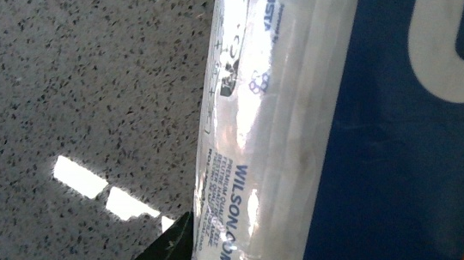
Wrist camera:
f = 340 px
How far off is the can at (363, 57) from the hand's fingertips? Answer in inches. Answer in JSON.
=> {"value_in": 2.2}
